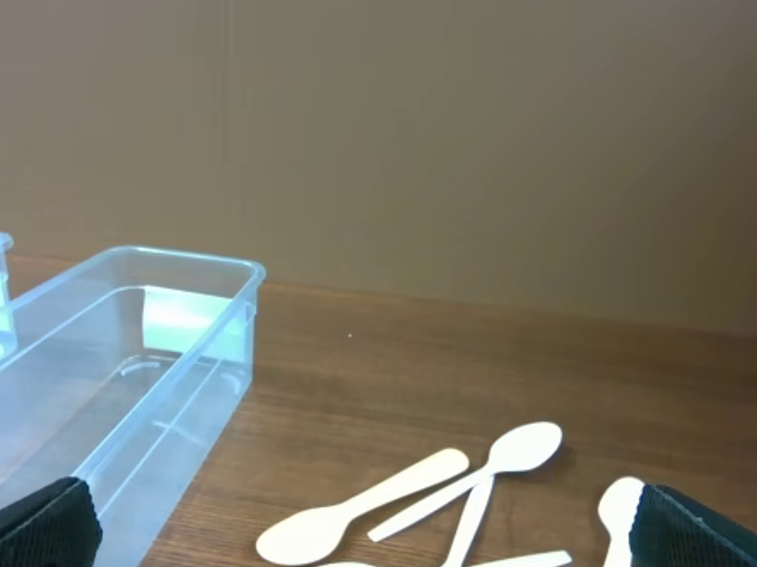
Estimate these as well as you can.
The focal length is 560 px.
Is the fingertip distance to the container at pixel (101,407) shorter than 20 cm? -> nope
